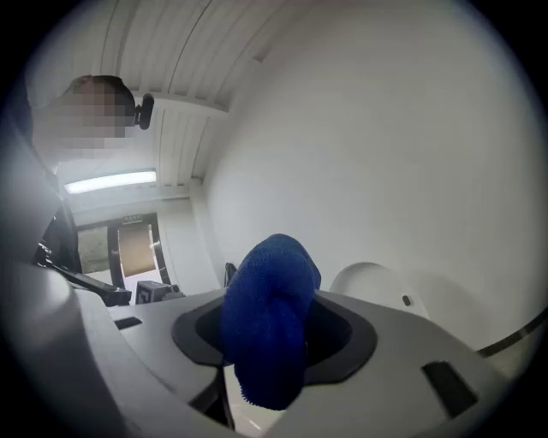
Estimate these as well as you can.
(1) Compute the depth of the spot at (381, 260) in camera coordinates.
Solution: ~37.6 centimetres.
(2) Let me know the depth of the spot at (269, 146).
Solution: ~78.9 centimetres.
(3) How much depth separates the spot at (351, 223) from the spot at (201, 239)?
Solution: ~129.4 centimetres.
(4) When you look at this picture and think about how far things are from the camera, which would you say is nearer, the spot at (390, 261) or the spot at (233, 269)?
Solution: The spot at (390, 261).
